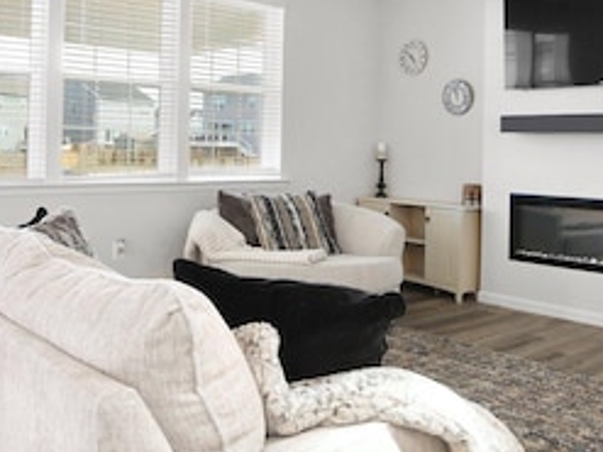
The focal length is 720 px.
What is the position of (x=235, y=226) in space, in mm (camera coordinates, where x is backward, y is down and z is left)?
(-4857, -20, 443)

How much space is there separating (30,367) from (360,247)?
386 centimetres

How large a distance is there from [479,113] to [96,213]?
297cm

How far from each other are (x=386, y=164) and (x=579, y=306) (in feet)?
6.61

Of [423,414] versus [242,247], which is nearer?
[423,414]

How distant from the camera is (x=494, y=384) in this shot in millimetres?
3607

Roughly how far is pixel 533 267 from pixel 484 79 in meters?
1.44

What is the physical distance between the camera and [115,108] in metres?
4.72

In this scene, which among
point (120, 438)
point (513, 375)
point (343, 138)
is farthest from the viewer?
point (343, 138)

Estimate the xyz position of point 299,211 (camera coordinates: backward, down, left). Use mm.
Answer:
(-4974, -120, 21)

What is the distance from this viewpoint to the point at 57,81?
4.35 meters

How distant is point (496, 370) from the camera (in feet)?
12.6

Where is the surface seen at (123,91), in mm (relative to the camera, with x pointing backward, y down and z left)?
(-4736, -909, 1194)

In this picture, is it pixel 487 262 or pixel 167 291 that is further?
pixel 487 262

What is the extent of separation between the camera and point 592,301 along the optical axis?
496 cm

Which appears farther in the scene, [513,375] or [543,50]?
[543,50]

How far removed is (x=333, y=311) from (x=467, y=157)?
4.27 meters

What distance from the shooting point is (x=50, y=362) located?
1.29 m

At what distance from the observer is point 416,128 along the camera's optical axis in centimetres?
605

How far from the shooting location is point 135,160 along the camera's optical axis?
4.88m

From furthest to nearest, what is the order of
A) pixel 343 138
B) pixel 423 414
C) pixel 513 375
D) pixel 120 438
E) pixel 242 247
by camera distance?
pixel 343 138
pixel 242 247
pixel 513 375
pixel 423 414
pixel 120 438

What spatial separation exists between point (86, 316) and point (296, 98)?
176 inches

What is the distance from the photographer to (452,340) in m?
4.39
